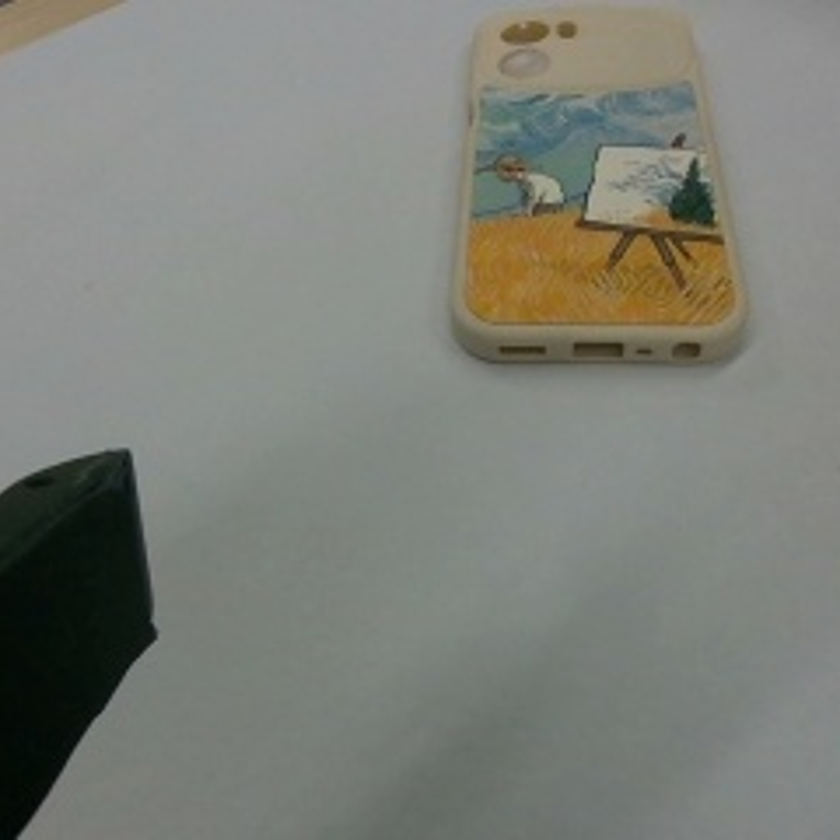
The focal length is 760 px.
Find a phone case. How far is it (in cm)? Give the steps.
Position in the image: (596, 260)
Edges: (465, 182), (721, 186)
Size in pixels = sqrt((721 - 465)**2 + (186 - 182)**2) = 256 px
Physical size ~ 7.8 cm
Distance from the camera = focal length * physical size / size in pixels = 760 * 7.8 / 256 = 23.2 cm
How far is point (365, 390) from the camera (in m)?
0.208
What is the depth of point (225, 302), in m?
0.231
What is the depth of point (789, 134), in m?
0.263
